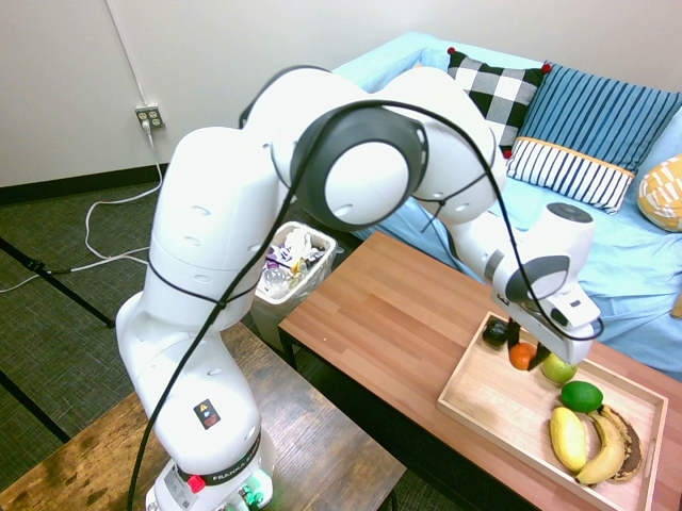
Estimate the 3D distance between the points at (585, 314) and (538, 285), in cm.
12.4
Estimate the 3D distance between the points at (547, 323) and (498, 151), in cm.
40.3
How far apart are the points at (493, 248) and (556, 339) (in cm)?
21.6
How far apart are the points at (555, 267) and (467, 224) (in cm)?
14.1
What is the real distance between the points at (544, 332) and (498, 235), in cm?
22.1
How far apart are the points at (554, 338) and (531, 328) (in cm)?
5.1
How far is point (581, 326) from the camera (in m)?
0.661
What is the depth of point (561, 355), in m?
0.710
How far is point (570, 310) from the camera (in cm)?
66.5
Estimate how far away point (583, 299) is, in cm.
68.0
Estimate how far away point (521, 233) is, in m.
0.626
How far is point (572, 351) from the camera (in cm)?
68.0
